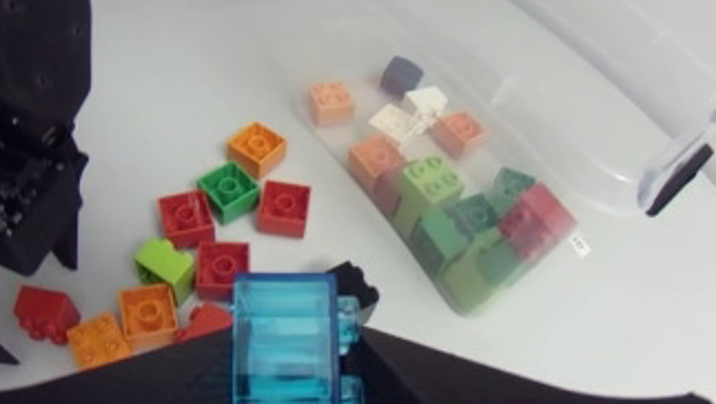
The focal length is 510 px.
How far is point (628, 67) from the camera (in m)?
0.286
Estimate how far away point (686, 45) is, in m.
0.437
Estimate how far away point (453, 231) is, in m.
0.290
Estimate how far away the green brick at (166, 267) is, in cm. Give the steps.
True size ≈ 3.7 cm
Edge pixels: (137, 250), (191, 282)
Size in pixels = √((191 - 137)² + (282 - 250)²) = 63 px
Depth = focal length × true size / size in pixels = 510 × 3.7 / 63 = 30.0 cm
